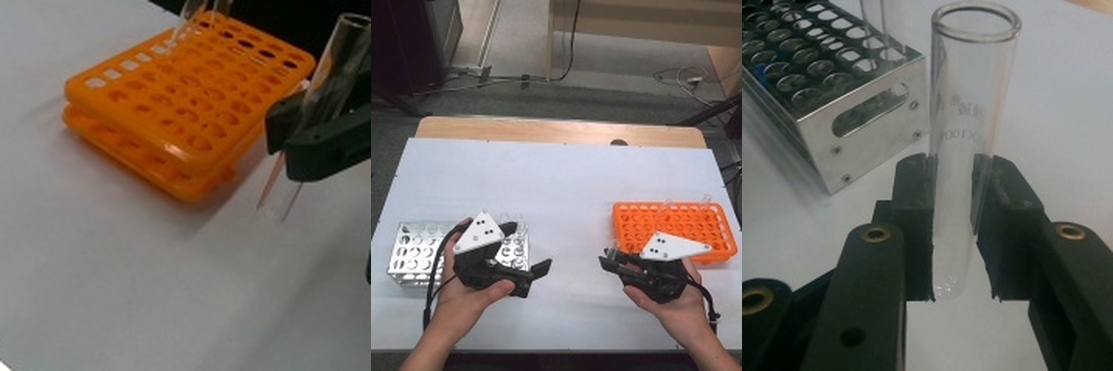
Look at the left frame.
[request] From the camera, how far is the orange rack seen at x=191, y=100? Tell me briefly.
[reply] From the lens, the orange rack seen at x=191, y=100 is about 14.0 inches away.
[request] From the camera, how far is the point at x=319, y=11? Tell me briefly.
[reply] From the lens, the point at x=319, y=11 is about 41.0 inches away.
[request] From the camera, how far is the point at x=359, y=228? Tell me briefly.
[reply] From the lens, the point at x=359, y=228 is about 15.0 inches away.
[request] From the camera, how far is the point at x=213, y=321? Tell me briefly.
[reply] From the lens, the point at x=213, y=321 is about 10.9 inches away.
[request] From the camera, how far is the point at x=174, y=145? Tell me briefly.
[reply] From the lens, the point at x=174, y=145 is about 12.0 inches away.
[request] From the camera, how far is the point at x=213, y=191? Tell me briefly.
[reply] From the lens, the point at x=213, y=191 is about 14.2 inches away.
